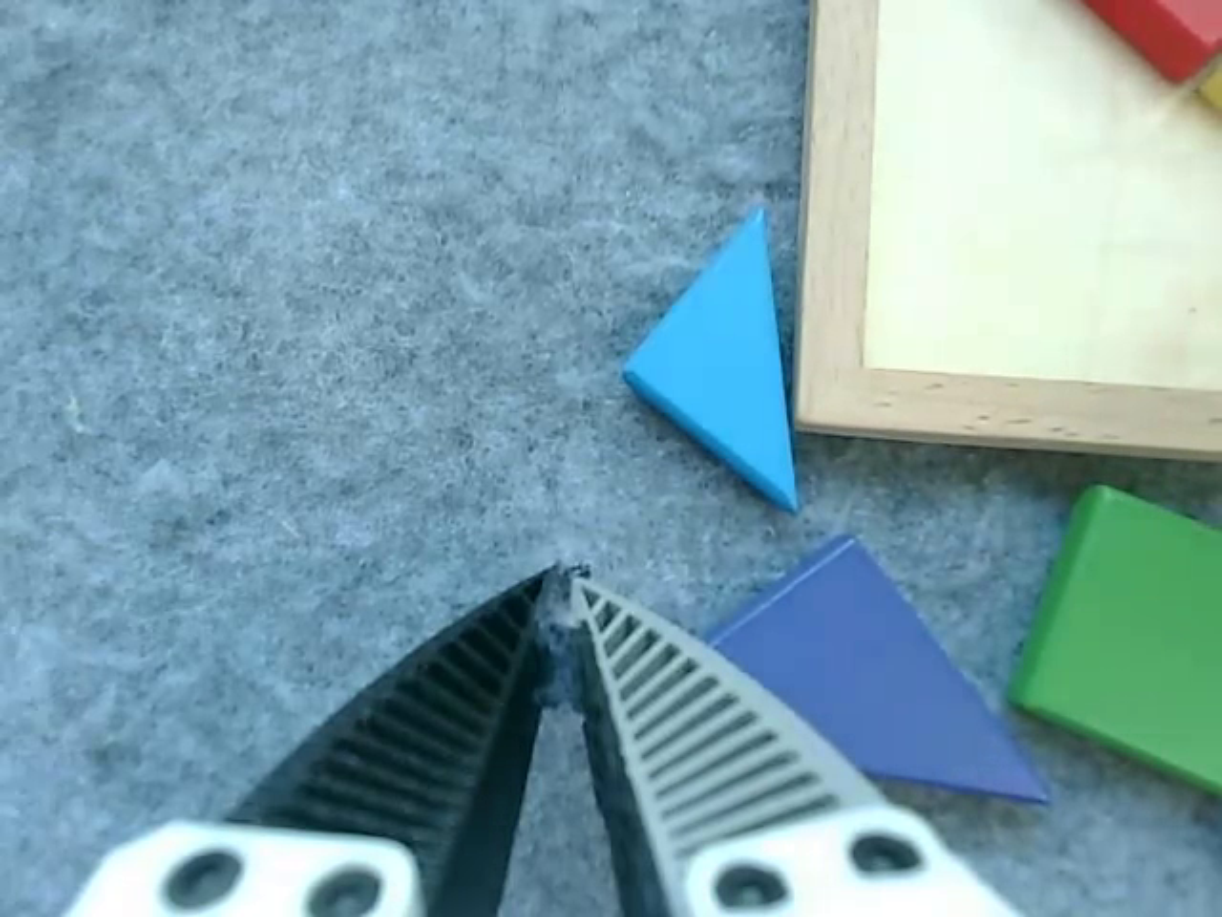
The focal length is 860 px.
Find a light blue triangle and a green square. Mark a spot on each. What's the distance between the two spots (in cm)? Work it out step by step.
Light blue triangle: pixel (724, 365), depth ≈ 12.7 cm
Green square: pixel (1127, 633), depth ≈ 11.9 cm
Difference in the image plane ≈ 6.6 cm
Depth difference = 12.7 - 11.9 = 0.8 cm
Distance = √(difference in the image plane² + depth difference²) = √(6.6² + 0.8²) = 6.6 cm
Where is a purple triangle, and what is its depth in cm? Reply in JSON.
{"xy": [860, 669], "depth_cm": 11.9}
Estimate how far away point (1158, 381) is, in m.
0.13
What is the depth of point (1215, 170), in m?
0.13
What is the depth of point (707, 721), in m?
0.09
